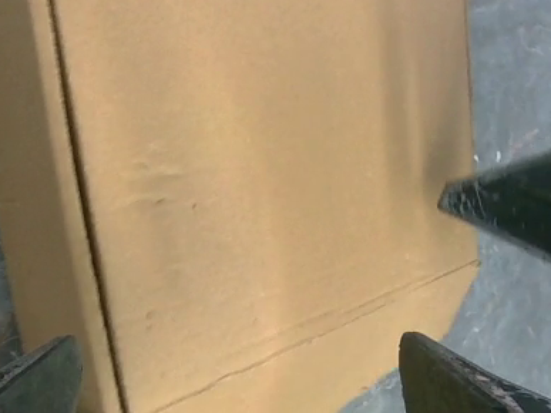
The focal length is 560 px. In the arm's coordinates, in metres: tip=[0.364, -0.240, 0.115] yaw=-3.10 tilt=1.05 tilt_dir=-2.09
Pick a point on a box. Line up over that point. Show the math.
Box: at (227, 120)
Where the gripper would land: (153, 332)
Error right in the image ≈ 0.031 m
Error up in the image ≈ 0.071 m
Image right, in the arm's axes = (cos(yaw), sin(yaw)) = (cos(-3.10), sin(-3.10)) = (-0.999, -0.042)
Image up, in the arm's axes = (-sin(yaw), cos(yaw)) = (0.042, -0.999)
Move = error right × image right + error up × image up = 0.031 × (-0.999, -0.042) + 0.071 × (0.042, -0.999) = (-0.028, -0.072) m
Target = tip + move = (0.364, -0.240) + (-0.028, -0.072) = (0.336, -0.312) m
Distance to move = √((-0.028)² + (-0.072)²) = 0.077 m
Lined up before moving (within 0.02 m)? 0.077 ≥ 0.02, so no
